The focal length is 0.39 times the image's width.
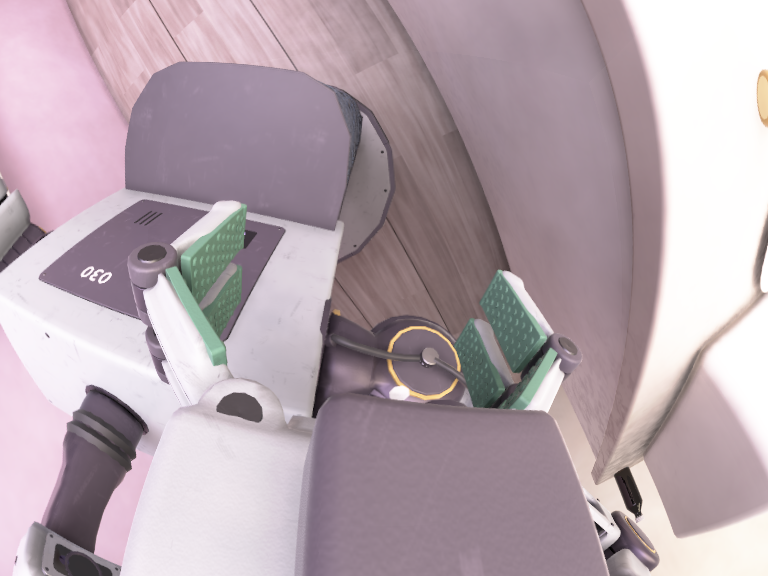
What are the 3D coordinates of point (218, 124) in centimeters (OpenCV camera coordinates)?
(-19.0, -18.8, 27.8)

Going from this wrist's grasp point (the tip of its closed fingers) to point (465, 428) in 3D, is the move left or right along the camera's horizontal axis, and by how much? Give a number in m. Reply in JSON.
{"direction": "right", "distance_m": 0.017}

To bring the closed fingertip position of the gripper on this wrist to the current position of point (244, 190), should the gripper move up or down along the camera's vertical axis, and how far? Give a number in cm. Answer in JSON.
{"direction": "up", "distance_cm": 11.6}

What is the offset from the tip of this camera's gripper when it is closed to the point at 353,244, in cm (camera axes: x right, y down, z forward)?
(-8.4, -13.0, 77.5)

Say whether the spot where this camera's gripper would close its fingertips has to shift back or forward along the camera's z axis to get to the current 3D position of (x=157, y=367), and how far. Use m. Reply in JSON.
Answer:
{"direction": "back", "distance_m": 0.052}

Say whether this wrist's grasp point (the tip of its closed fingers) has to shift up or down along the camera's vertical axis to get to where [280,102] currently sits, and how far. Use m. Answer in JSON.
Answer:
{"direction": "up", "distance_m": 0.199}

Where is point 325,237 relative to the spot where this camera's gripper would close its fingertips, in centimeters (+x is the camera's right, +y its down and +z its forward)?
(-5.9, -5.7, 20.9)

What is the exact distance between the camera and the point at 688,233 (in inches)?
7.13

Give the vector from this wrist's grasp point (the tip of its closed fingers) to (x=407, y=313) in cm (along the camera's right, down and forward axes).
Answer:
(11.8, 12.0, 127.0)

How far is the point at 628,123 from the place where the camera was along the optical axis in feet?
0.554

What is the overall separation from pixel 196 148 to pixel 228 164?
0.050 meters

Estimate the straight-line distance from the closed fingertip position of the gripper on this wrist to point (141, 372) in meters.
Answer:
0.150

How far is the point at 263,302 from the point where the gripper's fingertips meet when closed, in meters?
0.124

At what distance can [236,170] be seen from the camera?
0.312m

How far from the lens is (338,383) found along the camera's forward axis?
0.217 meters

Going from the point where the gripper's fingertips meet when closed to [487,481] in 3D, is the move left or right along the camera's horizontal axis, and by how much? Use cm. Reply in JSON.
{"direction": "right", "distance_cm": 1.9}

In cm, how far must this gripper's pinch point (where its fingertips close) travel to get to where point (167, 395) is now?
14.9

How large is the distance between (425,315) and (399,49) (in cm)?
112.3

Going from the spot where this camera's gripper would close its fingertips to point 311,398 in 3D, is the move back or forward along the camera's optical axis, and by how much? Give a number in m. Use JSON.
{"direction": "forward", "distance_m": 0.036}

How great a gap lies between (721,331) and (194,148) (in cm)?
84.2
